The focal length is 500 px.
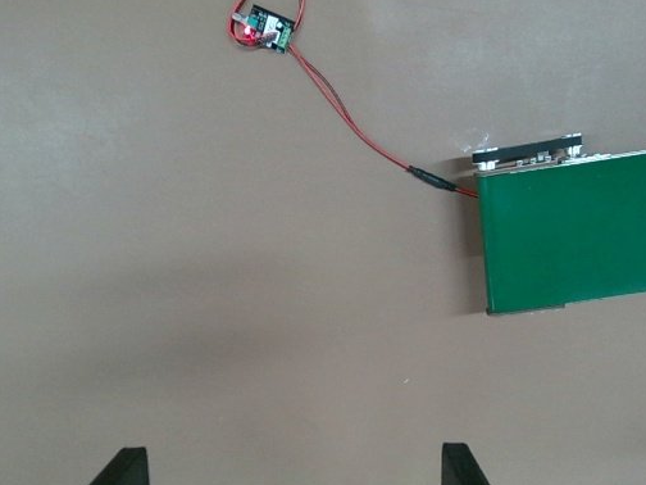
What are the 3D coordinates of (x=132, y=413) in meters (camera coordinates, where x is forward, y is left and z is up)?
(0.653, 0.254, -0.229)

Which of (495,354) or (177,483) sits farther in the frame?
(177,483)

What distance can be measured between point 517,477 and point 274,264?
0.436m

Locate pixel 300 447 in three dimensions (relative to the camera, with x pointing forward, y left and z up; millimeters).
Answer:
(653, 30, -275)

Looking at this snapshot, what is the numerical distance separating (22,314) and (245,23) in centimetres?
45.3

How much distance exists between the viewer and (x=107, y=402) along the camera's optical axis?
0.651 m

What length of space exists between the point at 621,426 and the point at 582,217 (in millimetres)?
317

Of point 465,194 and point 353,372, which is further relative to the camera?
point 353,372

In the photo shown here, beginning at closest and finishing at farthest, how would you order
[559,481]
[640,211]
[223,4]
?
[640,211], [223,4], [559,481]

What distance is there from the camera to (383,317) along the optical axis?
24.14 inches

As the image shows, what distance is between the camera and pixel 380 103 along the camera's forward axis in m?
0.565

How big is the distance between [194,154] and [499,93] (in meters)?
0.353

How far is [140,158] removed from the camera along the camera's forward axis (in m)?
0.588

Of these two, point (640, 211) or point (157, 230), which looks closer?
point (640, 211)

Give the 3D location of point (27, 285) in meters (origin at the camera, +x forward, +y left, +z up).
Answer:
(0.623, 0.372, -0.054)

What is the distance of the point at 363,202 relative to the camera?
587 millimetres

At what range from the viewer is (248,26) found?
54.7cm

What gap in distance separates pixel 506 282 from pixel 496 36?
0.878 ft

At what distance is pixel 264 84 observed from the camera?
1.857 ft

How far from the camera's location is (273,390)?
25.12 inches

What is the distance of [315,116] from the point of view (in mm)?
571

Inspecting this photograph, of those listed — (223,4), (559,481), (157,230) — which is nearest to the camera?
(223,4)

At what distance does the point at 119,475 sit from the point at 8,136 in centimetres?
58.7
